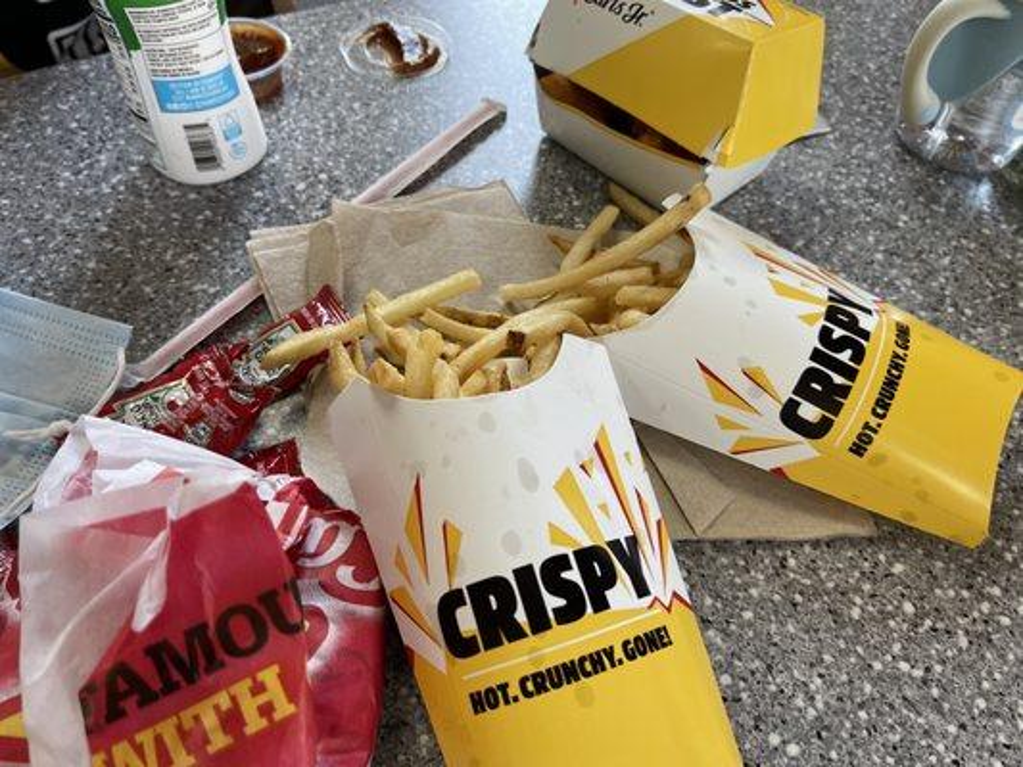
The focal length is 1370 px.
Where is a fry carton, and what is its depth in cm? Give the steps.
Location: (820, 384)
Edge pixels: (659, 311), (997, 464)
Size in pixels = sqrt((997 - 659)**2 + (464 - 311)**2) = 371 px
Actual size ~ 14.4 cm
Depth = focal length * actual size / size in pixels = 1370 * 14.4 / 371 = 53.2 cm
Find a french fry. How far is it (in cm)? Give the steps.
Location: (359, 321)
Edge pixels: (261, 363), (478, 277)
Size in pixels = sqrt((478 - 261)**2 + (363 - 277)**2) = 233 px
Actual size ~ 9.2 cm
Depth = focal length * actual size / size in pixels = 1370 * 9.2 / 233 = 54.1 cm
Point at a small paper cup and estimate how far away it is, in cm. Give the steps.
Location: (273, 71)
Edge pixels: (258, 20), (271, 96)
Size in pixels = sqrt((271 - 258)**2 + (96 - 20)**2) = 77 px
Actual size ~ 4.1 cm
Depth = focal length * actual size / size in pixels = 1370 * 4.1 / 77 = 72.9 cm
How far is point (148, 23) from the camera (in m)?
0.58
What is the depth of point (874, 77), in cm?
75.9
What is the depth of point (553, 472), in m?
0.48
